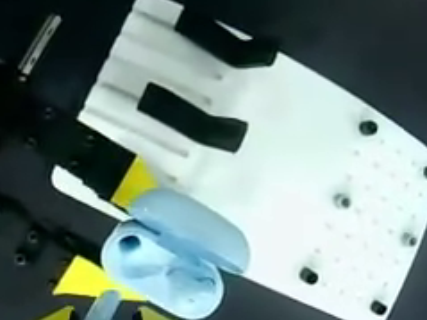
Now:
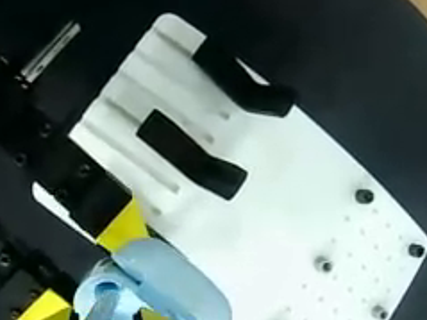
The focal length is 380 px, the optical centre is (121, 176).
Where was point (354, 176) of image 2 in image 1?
[354, 110]
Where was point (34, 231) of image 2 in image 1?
[57, 211]
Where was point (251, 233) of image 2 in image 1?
[264, 182]
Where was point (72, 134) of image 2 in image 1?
[80, 119]
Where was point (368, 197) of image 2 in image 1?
[372, 128]
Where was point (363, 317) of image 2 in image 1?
[393, 247]
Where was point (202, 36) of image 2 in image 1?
[180, 7]
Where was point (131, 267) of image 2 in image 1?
[148, 218]
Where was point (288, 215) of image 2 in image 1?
[297, 158]
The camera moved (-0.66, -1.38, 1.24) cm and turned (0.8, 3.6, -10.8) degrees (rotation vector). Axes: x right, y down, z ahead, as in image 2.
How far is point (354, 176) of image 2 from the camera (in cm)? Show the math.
Same point in image 1: (354, 110)
Lens distortion: too large to triangulate
Depth by eye: about 24.6 cm
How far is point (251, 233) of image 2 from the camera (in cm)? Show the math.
Same point in image 1: (264, 182)
Lens distortion: too large to triangulate
Depth by eye: about 24.5 cm
